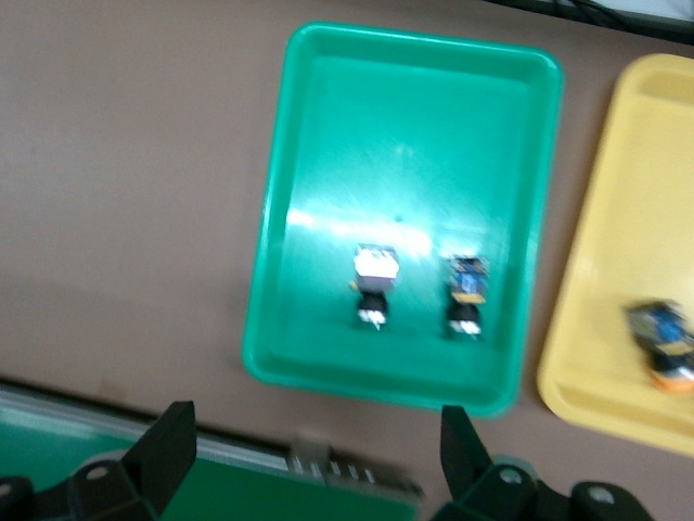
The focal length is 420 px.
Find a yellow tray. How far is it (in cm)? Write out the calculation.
Location: (632, 254)
Opposite edges: (616, 88), (616, 433)
Size in the image = 433 − 88 = 345 px
Real size ≈ 30.9 cm
Distance = focal length × real size ÷ size in the image = 420 × 30.9 ÷ 345 = 37.6 cm
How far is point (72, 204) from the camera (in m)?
0.417
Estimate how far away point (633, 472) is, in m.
0.394
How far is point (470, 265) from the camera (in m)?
0.369
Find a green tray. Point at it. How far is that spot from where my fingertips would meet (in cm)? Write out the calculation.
Where the fingertips would meet: pixel (322, 415), depth ≈ 16.4 cm
Green tray: pixel (413, 147), depth ≈ 40.1 cm
Ahead = object depth − fingertip depth = 40.1 − 16.4 = 23.7 cm
Right of the fingertips ≈ 7.2 cm
Down from the fingertips ≈ -17.0 cm
Total distance = √(ahead² + right² + down²) = √(23.7² + 7.2² + (-17.0)²) = 30.0 cm
